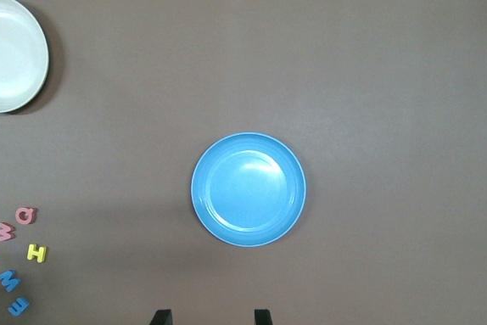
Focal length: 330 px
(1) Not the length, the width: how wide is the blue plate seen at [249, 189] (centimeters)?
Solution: 19.8 centimeters
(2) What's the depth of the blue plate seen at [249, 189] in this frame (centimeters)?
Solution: Somewhere near 58.3 centimeters.
